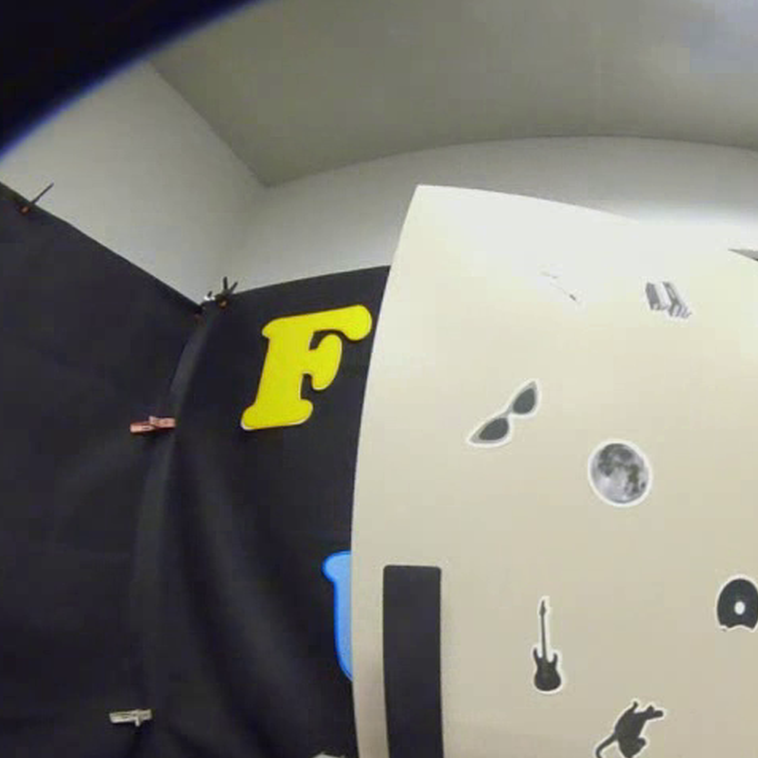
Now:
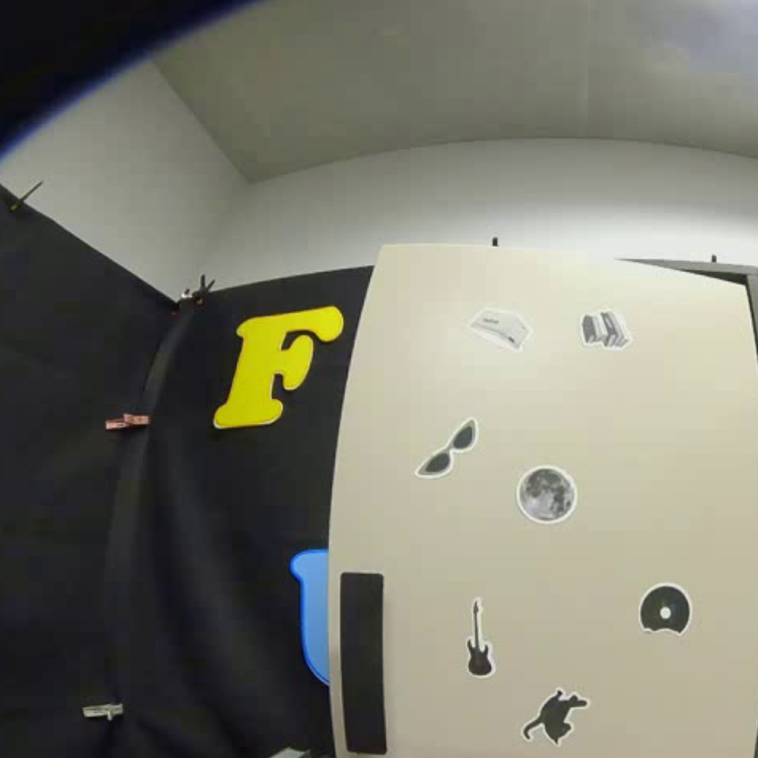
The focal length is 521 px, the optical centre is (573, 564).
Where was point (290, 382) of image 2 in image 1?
[318, 382]
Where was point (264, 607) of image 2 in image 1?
[297, 611]
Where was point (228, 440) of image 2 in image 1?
[256, 442]
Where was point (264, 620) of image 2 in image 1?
[297, 624]
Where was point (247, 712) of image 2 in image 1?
[280, 719]
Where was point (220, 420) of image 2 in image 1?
[248, 421]
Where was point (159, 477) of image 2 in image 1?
[186, 480]
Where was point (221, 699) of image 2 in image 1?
[253, 706]
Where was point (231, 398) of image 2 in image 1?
[258, 399]
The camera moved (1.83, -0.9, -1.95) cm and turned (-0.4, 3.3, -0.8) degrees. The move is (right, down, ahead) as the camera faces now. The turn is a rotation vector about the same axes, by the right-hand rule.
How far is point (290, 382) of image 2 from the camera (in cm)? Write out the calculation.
Same point in image 1: (318, 382)
Lens distortion: too large to triangulate
Depth ≈ 88.5 cm
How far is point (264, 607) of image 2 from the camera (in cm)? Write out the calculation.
Same point in image 1: (297, 611)
Lens distortion: too large to triangulate
Depth ≈ 87.7 cm
